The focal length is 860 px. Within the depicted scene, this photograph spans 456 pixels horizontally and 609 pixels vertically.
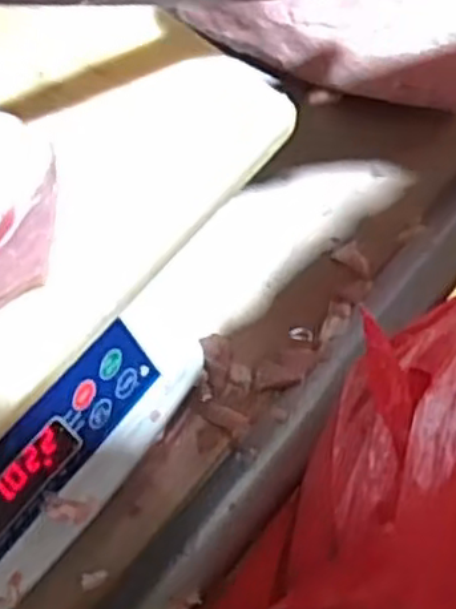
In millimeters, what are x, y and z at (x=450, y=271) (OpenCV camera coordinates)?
(141, -21, 574)

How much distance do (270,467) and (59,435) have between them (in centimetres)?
13.6

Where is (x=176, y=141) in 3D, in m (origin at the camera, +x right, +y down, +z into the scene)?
(-0.026, -0.080, 0.424)

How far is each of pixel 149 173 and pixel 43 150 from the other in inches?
2.73

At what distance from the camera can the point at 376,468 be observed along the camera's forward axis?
13.55 inches

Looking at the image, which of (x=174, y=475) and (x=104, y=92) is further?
(x=174, y=475)

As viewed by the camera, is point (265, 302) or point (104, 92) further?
point (265, 302)

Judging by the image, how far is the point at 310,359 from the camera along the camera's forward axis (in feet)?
1.858

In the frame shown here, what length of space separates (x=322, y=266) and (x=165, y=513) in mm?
194

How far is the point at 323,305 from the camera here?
579 millimetres

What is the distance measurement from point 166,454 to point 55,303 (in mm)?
184

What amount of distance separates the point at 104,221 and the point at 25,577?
0.209 m

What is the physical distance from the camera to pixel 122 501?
20.68 inches

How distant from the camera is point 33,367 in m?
0.383

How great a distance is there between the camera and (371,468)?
1.148 feet

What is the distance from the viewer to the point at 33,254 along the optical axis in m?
0.353

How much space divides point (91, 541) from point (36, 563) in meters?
0.048

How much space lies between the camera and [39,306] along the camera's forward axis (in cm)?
39.2

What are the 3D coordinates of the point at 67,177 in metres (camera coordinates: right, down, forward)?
(-0.078, -0.061, 0.412)

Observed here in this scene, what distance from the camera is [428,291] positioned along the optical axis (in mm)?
566
